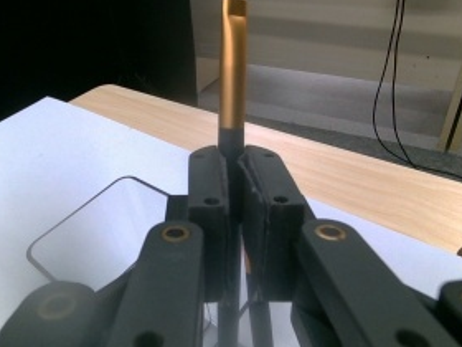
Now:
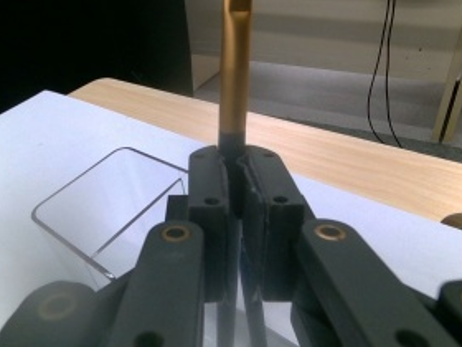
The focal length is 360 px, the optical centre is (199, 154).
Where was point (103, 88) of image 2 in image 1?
[105, 95]
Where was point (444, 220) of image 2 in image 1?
[461, 251]
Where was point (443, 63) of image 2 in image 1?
[451, 72]
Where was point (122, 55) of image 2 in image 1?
[127, 57]
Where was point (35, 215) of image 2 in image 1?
[31, 254]
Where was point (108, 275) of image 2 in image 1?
hidden
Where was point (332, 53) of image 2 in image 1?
[338, 59]
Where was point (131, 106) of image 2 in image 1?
[134, 115]
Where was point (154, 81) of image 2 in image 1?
[158, 84]
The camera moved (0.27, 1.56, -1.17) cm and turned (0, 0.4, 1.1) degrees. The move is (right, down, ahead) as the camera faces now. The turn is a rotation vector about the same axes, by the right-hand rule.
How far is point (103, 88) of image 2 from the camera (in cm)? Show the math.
In image 1: (105, 95)
Lens distortion: small
With the camera's turn undone = (105, 95) rotated by (0, -0.4, -1.1) degrees = (101, 97)
Shift in y = 97 - 88 = 9 px, too small to triangulate
Estimated depth ≈ 57.9 cm
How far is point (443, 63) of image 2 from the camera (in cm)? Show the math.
In image 1: (451, 72)
Lens distortion: small
With the camera's turn undone = (451, 72) rotated by (0, -0.4, -1.1) degrees = (446, 68)
Shift in y = 68 - 63 = 5 px, too small to triangulate
Estimated depth ≈ 118.6 cm
